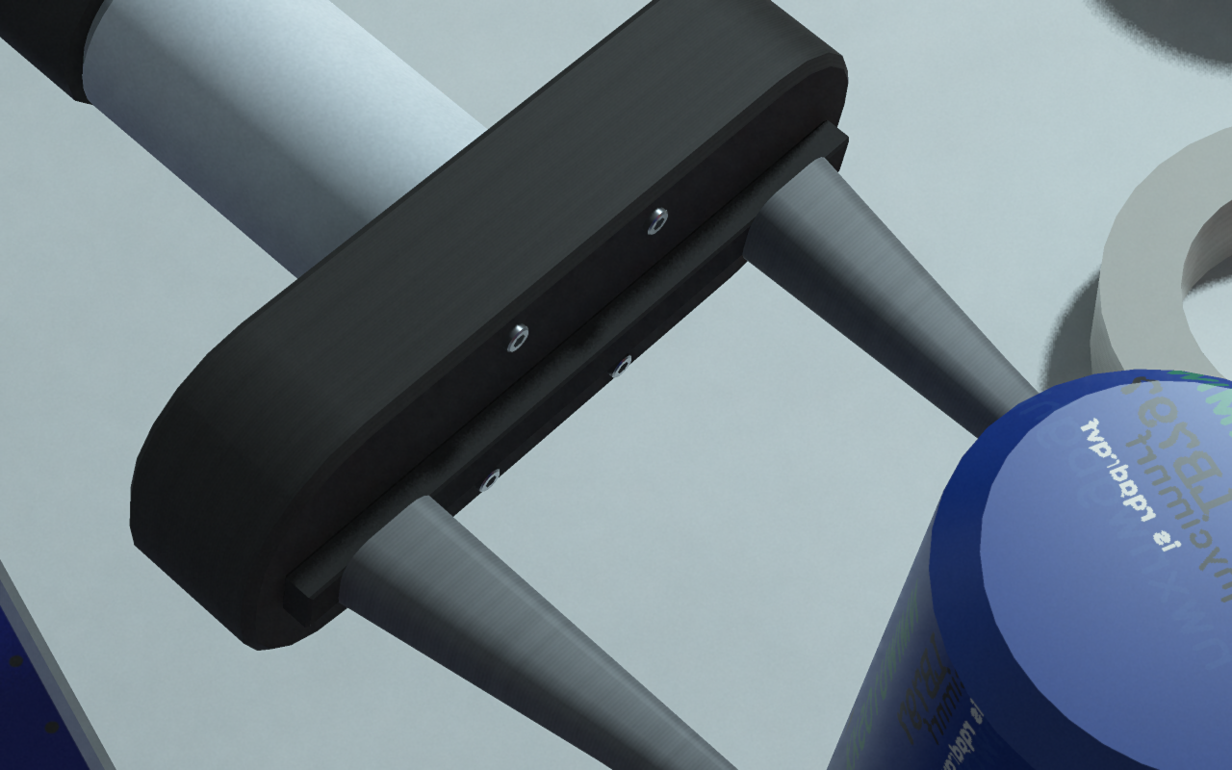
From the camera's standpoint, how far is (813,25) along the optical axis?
0.856 meters

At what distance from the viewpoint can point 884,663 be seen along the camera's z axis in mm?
498

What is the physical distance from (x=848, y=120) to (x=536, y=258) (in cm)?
31.9

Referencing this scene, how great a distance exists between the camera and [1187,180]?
31.14 inches

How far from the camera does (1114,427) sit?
1.576 feet

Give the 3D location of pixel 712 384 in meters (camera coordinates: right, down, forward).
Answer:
(0.023, 0.000, 0.788)

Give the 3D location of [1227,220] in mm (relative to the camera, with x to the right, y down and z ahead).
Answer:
(146, -39, 794)

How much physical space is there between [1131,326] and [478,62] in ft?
0.622

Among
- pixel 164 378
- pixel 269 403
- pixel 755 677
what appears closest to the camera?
pixel 269 403

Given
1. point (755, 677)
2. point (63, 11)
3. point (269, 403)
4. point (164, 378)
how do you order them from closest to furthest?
point (269, 403), point (63, 11), point (755, 677), point (164, 378)

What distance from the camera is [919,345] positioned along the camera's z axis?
1.832 feet

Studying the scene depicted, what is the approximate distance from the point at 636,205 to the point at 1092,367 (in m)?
0.272

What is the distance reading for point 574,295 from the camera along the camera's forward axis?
54.0 cm

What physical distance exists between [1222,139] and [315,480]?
1.175ft

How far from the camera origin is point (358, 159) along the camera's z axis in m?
0.548

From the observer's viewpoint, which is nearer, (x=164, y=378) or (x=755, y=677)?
(x=755, y=677)

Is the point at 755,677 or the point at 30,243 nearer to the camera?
the point at 755,677

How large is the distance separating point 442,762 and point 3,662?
0.991 meters

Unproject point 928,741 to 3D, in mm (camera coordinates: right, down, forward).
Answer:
(45, 51, 477)

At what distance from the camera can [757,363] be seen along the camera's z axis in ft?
2.597

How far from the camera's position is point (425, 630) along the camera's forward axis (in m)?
0.518
